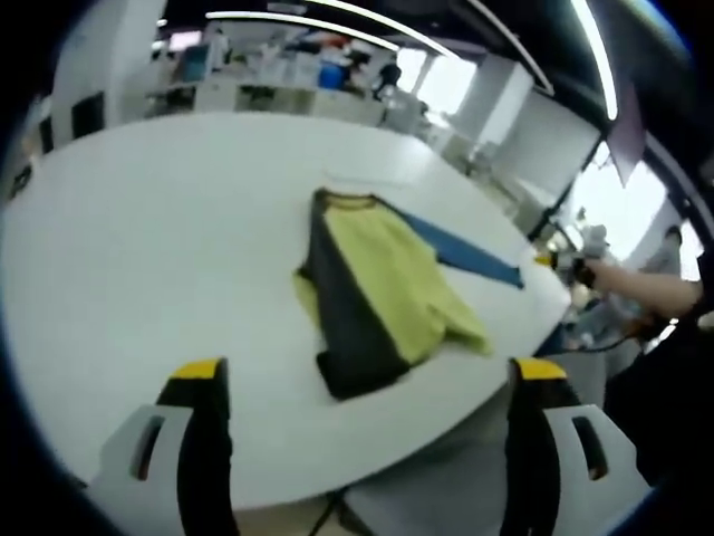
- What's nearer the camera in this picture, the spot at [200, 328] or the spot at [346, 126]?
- The spot at [200, 328]
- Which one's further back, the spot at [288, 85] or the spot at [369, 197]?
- The spot at [288, 85]
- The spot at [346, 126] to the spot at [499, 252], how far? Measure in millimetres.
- 853 millimetres
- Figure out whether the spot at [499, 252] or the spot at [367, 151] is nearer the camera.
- The spot at [499, 252]
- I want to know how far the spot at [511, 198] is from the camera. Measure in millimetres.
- 3840 millimetres
